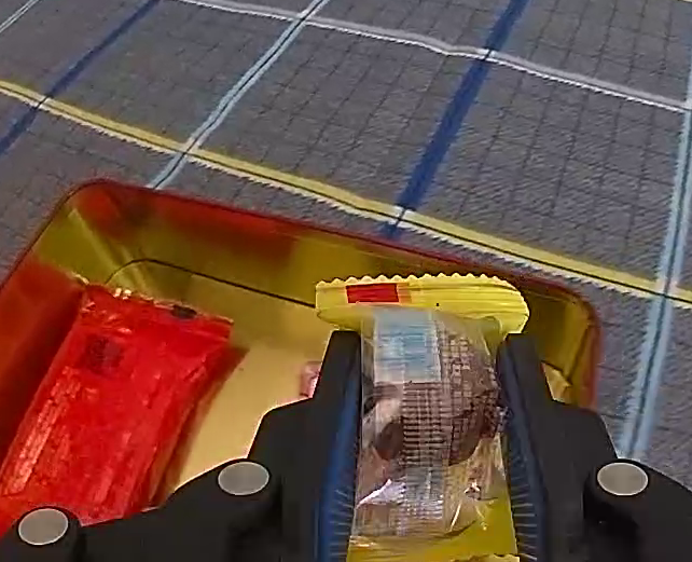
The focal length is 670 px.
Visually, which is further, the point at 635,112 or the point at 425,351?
the point at 635,112

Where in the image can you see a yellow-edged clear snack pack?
(426,399)

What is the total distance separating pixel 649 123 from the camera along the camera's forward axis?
10.71 inches

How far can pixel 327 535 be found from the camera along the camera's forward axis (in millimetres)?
75

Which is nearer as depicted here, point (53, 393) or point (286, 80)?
point (53, 393)

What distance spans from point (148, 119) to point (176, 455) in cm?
17.1

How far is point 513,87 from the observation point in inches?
11.52

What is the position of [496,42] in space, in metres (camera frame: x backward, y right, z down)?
(-0.314, 0.075, -0.120)

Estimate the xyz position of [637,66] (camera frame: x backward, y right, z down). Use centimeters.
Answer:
(-29.6, 14.5, -10.5)

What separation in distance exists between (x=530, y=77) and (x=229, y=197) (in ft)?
0.499

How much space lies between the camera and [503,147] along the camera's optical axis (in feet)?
0.892

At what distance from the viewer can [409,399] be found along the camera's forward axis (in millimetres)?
104

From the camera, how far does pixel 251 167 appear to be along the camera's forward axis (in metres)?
0.280

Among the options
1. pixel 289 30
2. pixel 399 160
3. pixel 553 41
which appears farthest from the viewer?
pixel 289 30

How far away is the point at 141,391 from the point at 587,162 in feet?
0.646

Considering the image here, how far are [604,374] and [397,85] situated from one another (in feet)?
0.546

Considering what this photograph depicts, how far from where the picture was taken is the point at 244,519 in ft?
0.241

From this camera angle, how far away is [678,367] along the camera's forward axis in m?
0.207
